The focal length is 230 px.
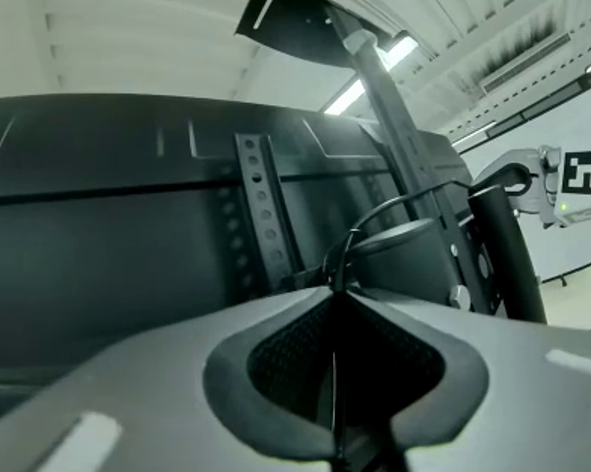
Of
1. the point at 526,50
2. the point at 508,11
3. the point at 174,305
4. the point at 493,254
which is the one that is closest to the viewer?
the point at 174,305

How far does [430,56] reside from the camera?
5.070ft

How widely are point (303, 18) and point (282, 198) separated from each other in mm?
277

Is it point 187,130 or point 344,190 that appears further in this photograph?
point 344,190

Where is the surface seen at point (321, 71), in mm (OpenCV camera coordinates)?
(180, -1305, 1494)

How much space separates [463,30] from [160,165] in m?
2.625

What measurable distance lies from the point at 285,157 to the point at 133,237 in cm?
16.3

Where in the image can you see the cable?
(385,205)

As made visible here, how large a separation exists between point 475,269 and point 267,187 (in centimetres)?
23.0

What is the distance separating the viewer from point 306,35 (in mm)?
260

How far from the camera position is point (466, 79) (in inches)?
77.20

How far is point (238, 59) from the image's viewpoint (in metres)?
1.330

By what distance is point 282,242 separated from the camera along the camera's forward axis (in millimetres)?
175

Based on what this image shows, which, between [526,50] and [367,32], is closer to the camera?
[367,32]

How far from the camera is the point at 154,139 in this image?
18.2 cm

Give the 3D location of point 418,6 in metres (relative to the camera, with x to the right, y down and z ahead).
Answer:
(0.870, -1.646, 0.955)

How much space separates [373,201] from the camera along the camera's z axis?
0.906 feet

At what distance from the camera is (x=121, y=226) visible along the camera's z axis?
154mm
